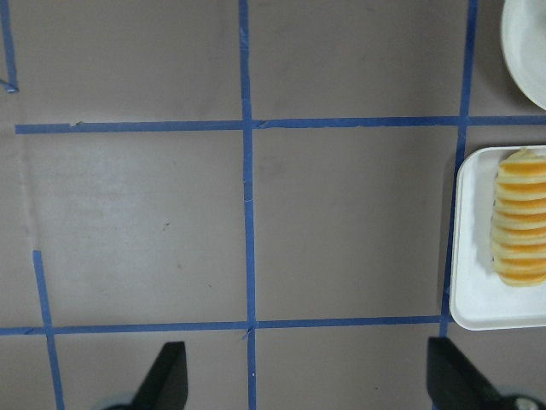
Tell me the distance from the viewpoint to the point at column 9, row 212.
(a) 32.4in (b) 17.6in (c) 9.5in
b
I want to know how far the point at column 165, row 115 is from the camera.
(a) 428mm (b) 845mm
a
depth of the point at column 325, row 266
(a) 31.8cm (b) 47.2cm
b
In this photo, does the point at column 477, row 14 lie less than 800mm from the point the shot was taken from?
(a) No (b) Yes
b
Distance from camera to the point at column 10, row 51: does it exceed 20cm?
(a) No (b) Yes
b
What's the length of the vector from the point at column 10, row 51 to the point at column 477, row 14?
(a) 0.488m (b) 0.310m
a
